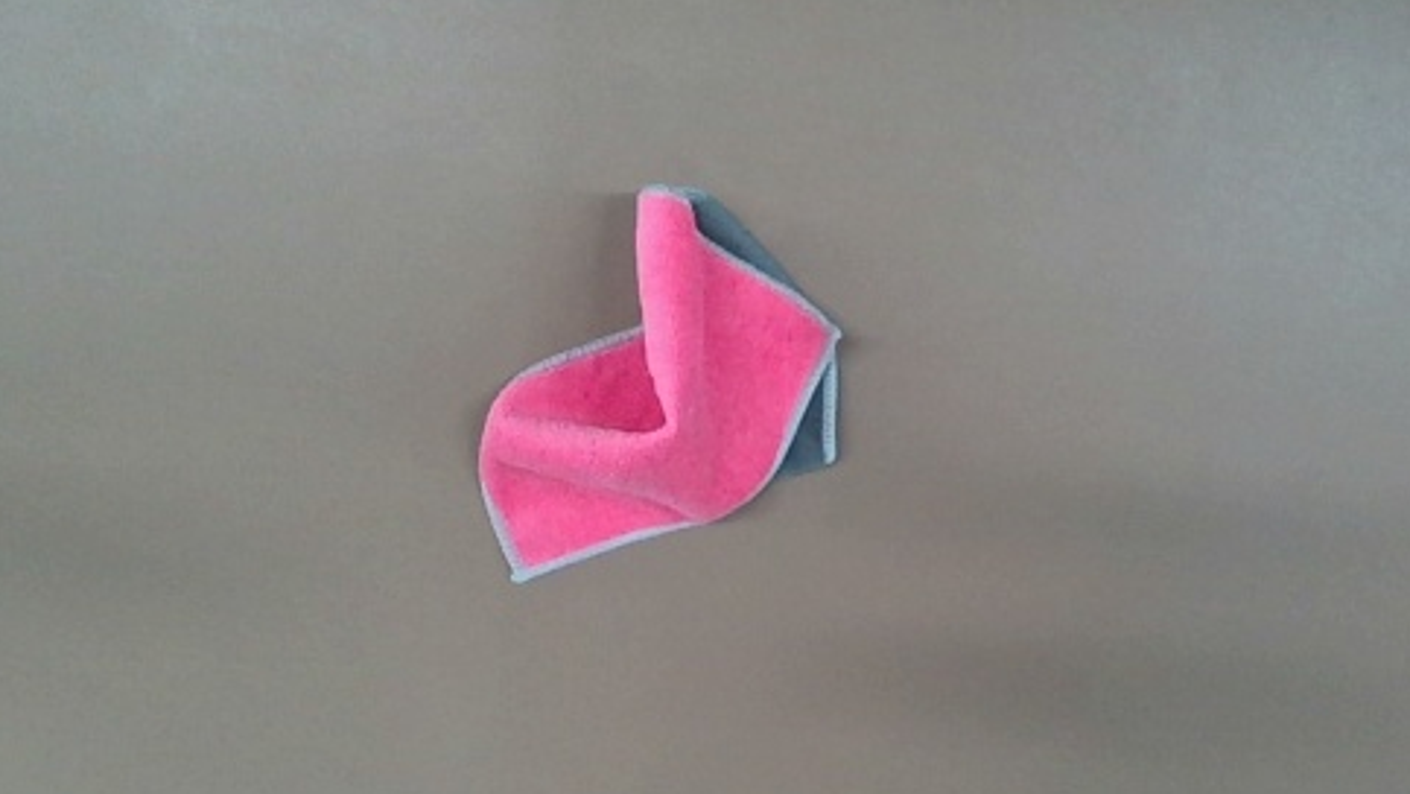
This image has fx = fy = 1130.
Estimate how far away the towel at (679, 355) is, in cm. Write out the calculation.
Real size ≈ 17.5 cm
Edge pixels: (479, 455), (800, 295)
Apparent size = √((800 - 479)² + (455 - 295)²) = 359 px
Depth = focal length · real size / apparent size = 1130 · 17.5 / 359 = 55.1 cm
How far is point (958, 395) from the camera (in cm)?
56.2
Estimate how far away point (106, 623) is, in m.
0.58
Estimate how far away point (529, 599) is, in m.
0.58
